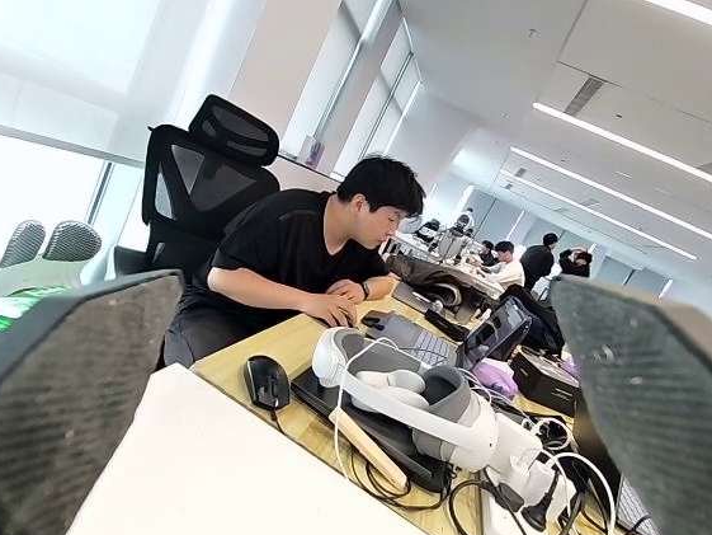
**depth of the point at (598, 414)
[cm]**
7 cm

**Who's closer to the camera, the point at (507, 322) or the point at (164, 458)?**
the point at (164, 458)

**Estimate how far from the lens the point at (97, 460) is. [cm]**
6 cm

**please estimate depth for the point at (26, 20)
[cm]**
104 cm

